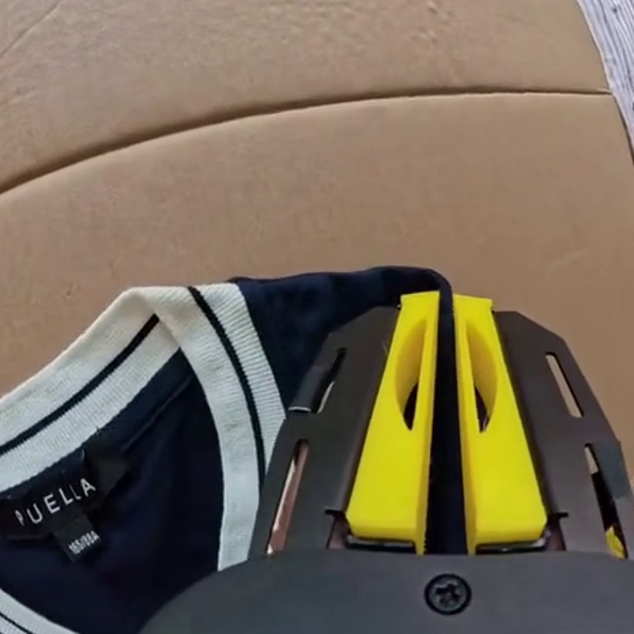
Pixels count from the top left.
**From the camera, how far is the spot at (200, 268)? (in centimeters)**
23 cm

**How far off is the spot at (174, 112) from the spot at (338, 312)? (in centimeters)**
17 cm

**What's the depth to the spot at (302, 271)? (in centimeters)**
26 cm

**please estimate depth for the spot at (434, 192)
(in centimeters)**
30 cm

